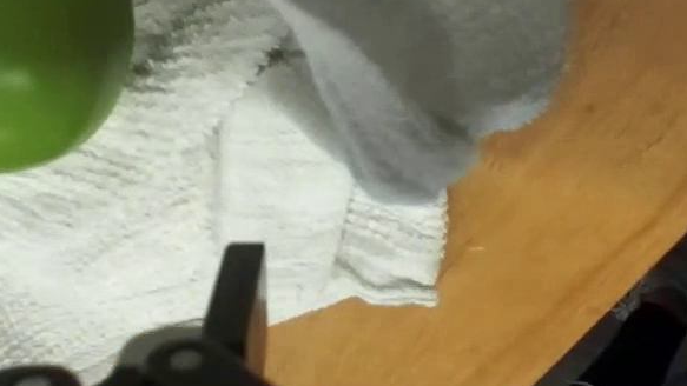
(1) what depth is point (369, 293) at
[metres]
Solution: About 0.284 m.
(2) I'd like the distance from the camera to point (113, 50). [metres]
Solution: About 0.201 m.
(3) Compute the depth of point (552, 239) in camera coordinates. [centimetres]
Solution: About 28.7 cm.
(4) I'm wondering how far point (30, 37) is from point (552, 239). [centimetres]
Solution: About 17.8 cm.
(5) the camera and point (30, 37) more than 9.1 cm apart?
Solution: Yes.
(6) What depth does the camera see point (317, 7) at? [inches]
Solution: About 6.0 in.
